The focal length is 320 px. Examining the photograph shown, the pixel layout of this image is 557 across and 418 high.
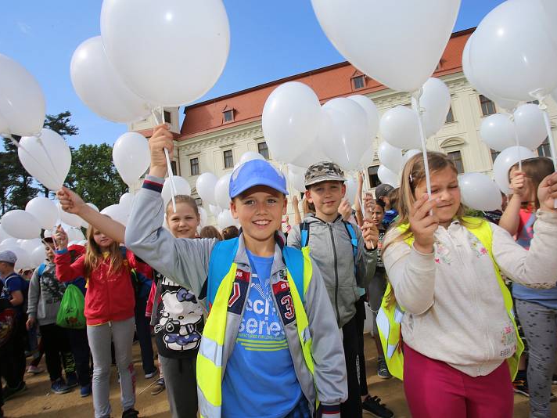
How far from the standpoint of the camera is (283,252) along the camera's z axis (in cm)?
148

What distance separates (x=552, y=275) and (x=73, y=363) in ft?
18.0

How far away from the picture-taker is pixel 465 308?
4.62ft

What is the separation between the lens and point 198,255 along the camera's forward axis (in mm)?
1407

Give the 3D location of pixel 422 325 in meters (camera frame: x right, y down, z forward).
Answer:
(0.69, 0.55, 1.48)

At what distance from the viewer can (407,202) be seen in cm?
161

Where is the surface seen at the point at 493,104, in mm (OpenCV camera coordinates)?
(12669, -6156, 18202)

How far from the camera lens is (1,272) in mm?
5220

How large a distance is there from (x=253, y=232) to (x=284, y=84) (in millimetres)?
2944

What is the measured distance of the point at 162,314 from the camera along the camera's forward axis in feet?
7.81

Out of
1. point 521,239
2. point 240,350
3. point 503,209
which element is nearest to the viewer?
point 240,350

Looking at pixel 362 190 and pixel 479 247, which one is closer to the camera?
pixel 479 247

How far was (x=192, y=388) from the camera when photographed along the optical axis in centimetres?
232

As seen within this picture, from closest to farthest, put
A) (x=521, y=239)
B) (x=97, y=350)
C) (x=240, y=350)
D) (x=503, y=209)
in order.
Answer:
(x=240, y=350) → (x=521, y=239) → (x=97, y=350) → (x=503, y=209)

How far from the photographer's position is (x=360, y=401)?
232 cm

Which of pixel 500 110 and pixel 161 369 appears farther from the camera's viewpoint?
pixel 500 110

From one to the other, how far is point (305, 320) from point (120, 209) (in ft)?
13.0

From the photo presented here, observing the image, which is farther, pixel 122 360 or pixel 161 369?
pixel 122 360

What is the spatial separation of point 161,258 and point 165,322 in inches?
49.5

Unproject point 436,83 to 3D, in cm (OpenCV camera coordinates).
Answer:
(212, -169, 417)

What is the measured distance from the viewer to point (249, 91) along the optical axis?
24.6 metres

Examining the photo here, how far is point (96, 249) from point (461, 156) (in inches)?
798

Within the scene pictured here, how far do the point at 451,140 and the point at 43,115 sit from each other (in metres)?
20.2
